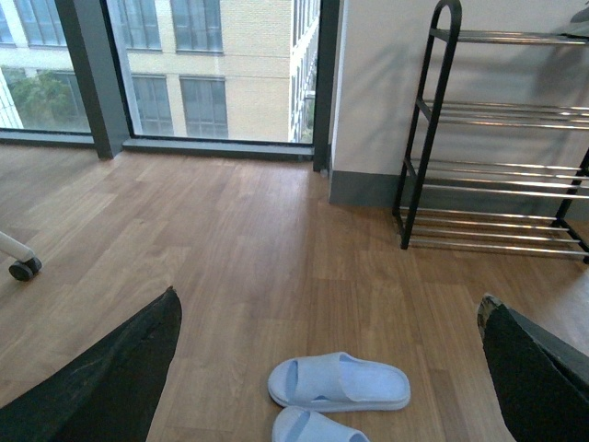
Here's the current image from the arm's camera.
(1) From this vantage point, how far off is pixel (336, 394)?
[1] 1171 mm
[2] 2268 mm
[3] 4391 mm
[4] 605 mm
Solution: [4]
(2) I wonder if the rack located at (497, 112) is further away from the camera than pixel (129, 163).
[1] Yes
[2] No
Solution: [2]
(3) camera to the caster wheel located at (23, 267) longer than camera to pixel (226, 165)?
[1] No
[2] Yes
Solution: [1]
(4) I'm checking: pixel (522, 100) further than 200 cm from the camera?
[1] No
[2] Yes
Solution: [1]
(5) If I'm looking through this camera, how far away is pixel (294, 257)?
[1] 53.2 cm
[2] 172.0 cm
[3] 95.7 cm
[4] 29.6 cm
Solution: [3]
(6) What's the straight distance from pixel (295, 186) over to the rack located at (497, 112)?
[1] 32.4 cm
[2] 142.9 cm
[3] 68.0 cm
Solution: [3]
